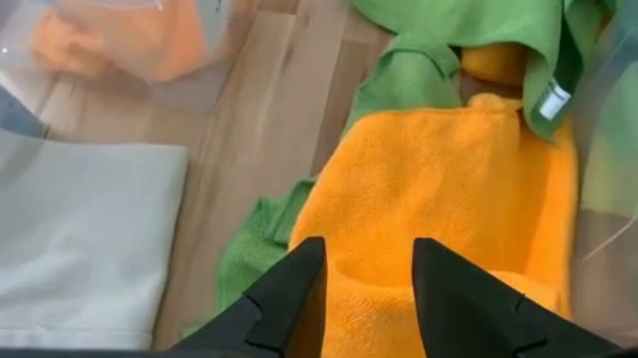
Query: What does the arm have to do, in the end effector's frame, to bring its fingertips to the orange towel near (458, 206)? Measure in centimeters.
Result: 6.6cm right; 5.6cm down; 16.5cm forward
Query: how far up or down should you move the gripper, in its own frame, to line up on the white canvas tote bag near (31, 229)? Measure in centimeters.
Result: 7.5cm down
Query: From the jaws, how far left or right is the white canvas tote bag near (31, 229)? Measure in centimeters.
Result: 20.6cm left
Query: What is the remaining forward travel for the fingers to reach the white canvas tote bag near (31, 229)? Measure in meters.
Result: about 0.170m
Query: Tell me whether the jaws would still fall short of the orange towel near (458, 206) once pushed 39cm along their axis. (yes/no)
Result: no
